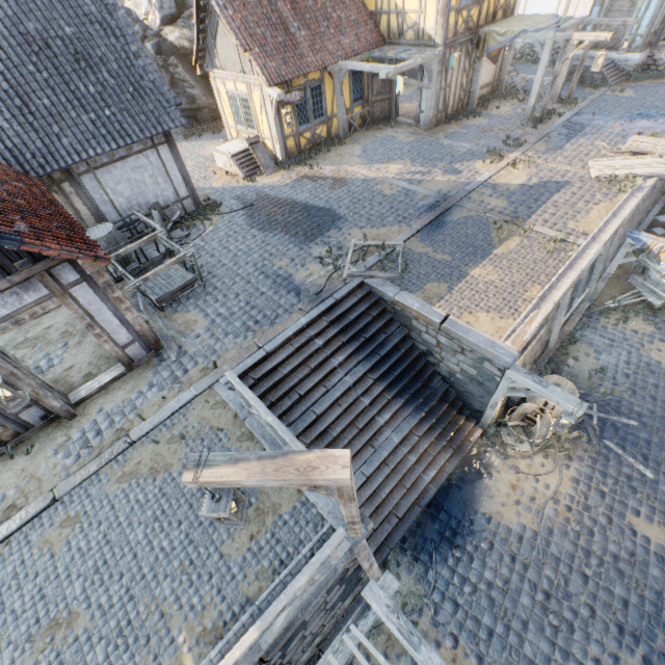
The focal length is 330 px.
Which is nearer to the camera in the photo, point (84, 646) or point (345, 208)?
point (84, 646)

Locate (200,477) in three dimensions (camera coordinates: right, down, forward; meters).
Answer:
(-1.18, 1.29, 2.96)

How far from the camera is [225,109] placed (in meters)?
14.9

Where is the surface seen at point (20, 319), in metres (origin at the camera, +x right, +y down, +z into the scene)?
(-5.40, -0.22, 5.75)

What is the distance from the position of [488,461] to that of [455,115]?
15.4 metres

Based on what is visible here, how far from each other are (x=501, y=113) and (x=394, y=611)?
19468 millimetres

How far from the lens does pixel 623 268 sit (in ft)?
42.3

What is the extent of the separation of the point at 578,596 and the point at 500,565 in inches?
58.5

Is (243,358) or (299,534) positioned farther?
(243,358)

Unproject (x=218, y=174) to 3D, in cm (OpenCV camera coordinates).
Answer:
(-497, -693, 1453)

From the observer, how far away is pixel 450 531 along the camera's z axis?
784 centimetres

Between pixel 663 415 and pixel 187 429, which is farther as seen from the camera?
pixel 663 415

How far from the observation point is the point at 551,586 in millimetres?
7016

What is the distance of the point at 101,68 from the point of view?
897 cm

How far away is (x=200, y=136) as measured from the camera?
17.8 meters

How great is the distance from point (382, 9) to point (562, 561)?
64.9 ft

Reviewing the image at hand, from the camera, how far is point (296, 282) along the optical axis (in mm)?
9234

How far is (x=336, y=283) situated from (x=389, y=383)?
3011mm

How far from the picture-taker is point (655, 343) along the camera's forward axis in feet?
34.7

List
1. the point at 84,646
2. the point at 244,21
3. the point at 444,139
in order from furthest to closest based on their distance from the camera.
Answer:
the point at 444,139
the point at 244,21
the point at 84,646

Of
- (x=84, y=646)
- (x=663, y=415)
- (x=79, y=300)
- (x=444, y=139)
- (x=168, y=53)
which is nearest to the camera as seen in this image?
(x=84, y=646)

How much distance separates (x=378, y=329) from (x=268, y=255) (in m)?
4.15

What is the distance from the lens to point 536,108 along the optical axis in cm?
1576
